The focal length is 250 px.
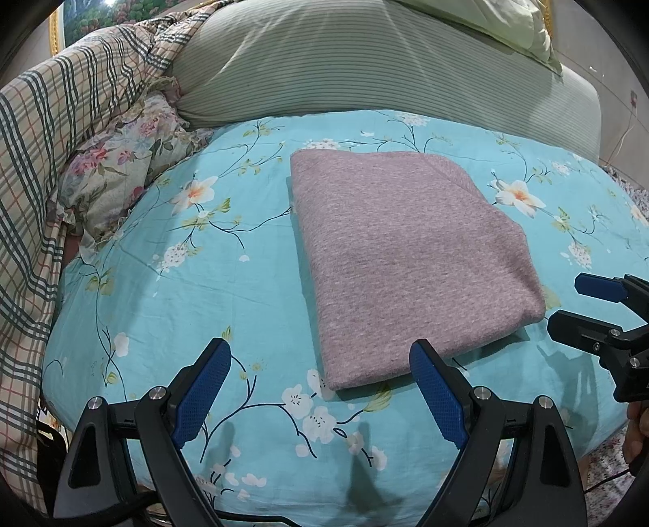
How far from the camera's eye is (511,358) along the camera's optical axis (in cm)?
17.7

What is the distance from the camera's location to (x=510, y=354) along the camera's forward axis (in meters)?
0.18

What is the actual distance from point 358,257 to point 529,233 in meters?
0.28

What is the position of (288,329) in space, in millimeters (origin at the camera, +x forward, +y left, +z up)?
(222, 28, -53)

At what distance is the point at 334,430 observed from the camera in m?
0.16

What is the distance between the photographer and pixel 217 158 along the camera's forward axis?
46.0cm

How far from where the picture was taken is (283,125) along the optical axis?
19.39 inches

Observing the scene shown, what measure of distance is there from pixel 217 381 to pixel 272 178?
13.97 inches

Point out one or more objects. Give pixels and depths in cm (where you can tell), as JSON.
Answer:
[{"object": "mauve knitted garment", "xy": [402, 260], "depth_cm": 21.0}, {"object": "green striped pillow", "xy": [365, 65], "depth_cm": 42.8}, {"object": "plaid quilt", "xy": [53, 134]}, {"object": "turquoise flowered bedsheet", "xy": [170, 308], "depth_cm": 25.0}, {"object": "flowered cushion", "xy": [122, 162], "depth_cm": 34.6}]

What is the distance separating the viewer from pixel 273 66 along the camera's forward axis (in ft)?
1.44

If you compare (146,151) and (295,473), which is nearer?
(295,473)

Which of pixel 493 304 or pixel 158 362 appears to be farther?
pixel 158 362

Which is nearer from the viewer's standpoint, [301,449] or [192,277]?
[301,449]

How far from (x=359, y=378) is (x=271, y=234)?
0.21m

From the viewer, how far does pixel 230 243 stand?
1.008 ft

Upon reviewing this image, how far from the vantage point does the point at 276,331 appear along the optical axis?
0.22 metres

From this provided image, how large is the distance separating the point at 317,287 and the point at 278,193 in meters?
0.21

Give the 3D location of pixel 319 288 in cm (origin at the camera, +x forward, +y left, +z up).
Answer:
(20.8, 0.0, -1.5)
